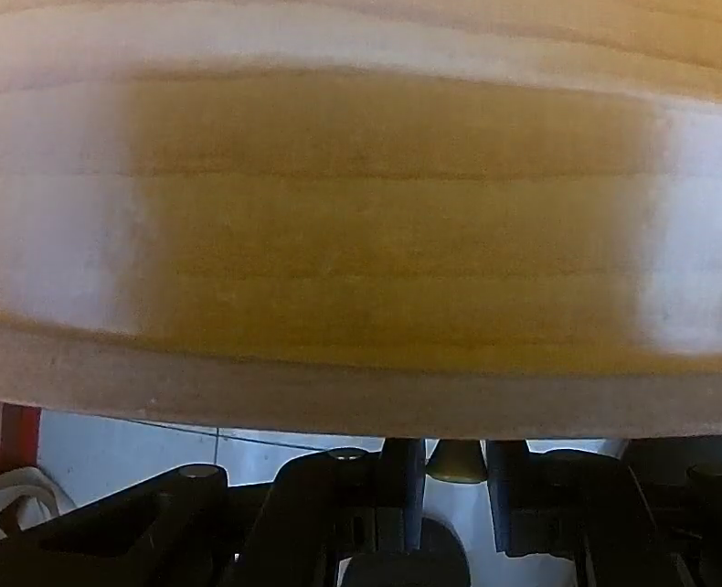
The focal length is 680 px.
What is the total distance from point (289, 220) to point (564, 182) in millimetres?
33

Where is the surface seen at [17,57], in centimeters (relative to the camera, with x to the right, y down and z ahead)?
(-4.6, -3.0, 7.8)

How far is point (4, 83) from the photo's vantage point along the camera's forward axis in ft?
0.25

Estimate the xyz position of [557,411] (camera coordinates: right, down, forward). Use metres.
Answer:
(0.023, 0.014, 0.078)

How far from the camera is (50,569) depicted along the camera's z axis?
0.07 metres

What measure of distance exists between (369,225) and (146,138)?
0.095 ft

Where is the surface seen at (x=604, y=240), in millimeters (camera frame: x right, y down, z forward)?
(29, -6, 77)

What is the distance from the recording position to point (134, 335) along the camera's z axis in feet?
0.25

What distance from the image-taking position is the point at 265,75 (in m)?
0.08

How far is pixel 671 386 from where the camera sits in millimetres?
77

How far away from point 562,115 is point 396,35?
0.074 ft

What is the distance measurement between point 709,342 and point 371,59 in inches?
2.14

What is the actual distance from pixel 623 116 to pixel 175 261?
57 mm

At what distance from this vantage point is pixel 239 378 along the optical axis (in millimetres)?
77

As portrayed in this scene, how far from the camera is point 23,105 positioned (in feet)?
0.25

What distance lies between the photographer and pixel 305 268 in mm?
78

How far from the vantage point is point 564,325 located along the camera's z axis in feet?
0.25
